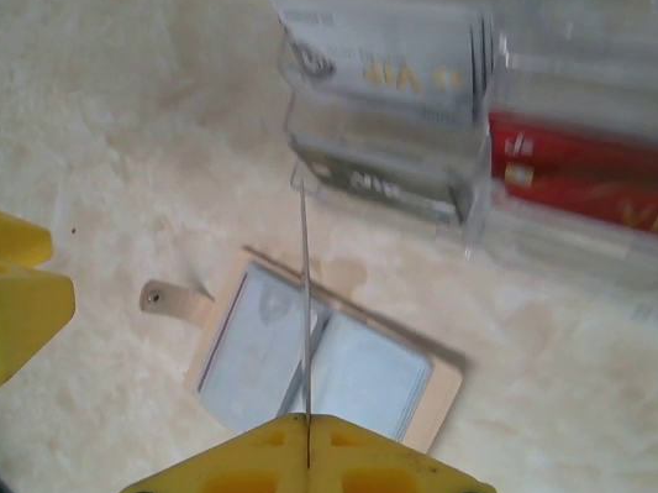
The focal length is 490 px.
### hey which is further back, the thin credit card seen at (305, 300) or pixel (541, 80)
Farther: the thin credit card seen at (305, 300)

### Does pixel (385, 256) or pixel (559, 68) sit farther from the camera?
The more distant is pixel (385, 256).

### Of the two, pixel (484, 148) and pixel (242, 4), which is closest to the camera?
Pixel (484, 148) is nearer the lens.

### depth of pixel (112, 158)
I need it in centimetres.
I'd say 38.2 cm.

### Give me the range from the camera to pixel (188, 145). I need it in centimetres.
It's 34.7 cm away.

